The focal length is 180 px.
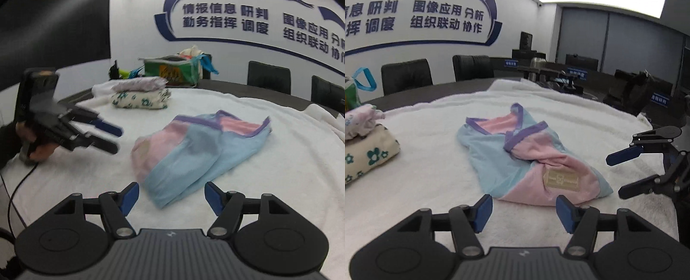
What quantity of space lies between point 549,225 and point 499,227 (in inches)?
2.00

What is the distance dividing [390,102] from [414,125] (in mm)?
365

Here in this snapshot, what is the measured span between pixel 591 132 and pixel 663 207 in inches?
10.72

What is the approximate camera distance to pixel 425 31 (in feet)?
6.521

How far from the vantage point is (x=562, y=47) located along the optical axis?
3983mm

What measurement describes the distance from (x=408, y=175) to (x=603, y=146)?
372 mm

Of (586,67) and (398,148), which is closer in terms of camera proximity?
(398,148)

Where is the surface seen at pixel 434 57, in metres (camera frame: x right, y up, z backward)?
(-1.261, 1.271, -2.312)

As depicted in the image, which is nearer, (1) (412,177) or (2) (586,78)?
(1) (412,177)

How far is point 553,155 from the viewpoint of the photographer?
0.203 m

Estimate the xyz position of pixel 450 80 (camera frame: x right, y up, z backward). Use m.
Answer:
(-1.101, 0.995, -2.698)

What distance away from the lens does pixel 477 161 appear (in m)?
0.244

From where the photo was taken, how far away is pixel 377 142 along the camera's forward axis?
8.08 inches

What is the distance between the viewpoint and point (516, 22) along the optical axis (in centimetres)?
333.4

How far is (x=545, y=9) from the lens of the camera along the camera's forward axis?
362.5 centimetres

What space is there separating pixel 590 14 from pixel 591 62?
2305mm

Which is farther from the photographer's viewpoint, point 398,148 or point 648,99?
point 648,99

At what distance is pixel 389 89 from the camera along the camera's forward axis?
1178 mm

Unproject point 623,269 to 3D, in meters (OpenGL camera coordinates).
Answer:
(0.035, -0.042, -0.039)

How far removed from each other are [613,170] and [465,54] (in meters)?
3.098

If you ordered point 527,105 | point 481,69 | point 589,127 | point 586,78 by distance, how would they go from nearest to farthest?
point 589,127
point 527,105
point 481,69
point 586,78

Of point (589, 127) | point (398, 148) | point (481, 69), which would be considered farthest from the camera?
point (481, 69)

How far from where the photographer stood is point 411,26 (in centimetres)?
179.3
